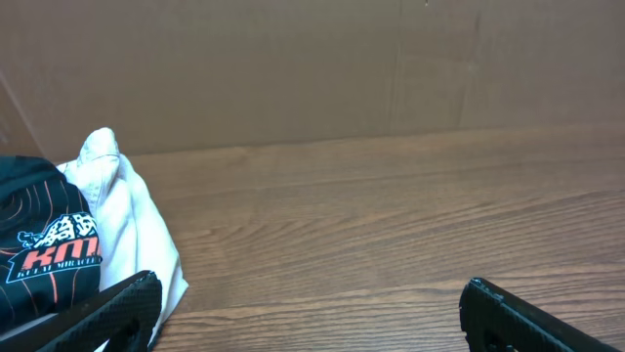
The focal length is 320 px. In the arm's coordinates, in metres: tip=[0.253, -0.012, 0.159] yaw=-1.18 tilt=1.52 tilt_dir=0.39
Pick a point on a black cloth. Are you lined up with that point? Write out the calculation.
Black cloth: at (51, 259)
Spot straight below the gripper: below the image
Error right in the image ≈ -0.185 m
Error up in the image ≈ 0.096 m
Image right, in the arm's axes = (cos(yaw), sin(yaw)) = (cos(-1.18), sin(-1.18)) = (0.381, -0.925)
Image up, in the arm's axes = (-sin(yaw), cos(yaw)) = (0.925, 0.381)
Move = error right · image right + error up · image up = -0.185 · (0.381, -0.925) + 0.096 · (0.925, 0.381) = (0.018, 0.208) m
New position = tip + move = (0.253, -0.012) + (0.018, 0.208) = (0.271, 0.196) m
Distance to move = √(0.018² + 0.208²) = 0.209 m
Lined up (within 0.02 m)? 0.209 ≥ 0.02, so no
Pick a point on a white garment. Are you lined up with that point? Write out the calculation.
White garment: at (138, 245)
Spot straight below the gripper: below the image
Error right in the image ≈ -0.173 m
Error up in the image ≈ 0.168 m
Image right, in the arm's axes = (cos(yaw), sin(yaw)) = (cos(-1.18), sin(-1.18)) = (0.381, -0.925)
Image up, in the arm's axes = (-sin(yaw), cos(yaw)) = (0.925, 0.381)
Move = error right · image right + error up · image up = -0.173 · (0.381, -0.925) + 0.168 · (0.925, 0.381) = (0.089, 0.224) m
New position = tip + move = (0.253, -0.012) + (0.089, 0.224) = (0.342, 0.212) m
Distance to move = √(0.089² + 0.224²) = 0.241 m
Lined up (within 0.02 m)? 0.241 ≥ 0.02, so no
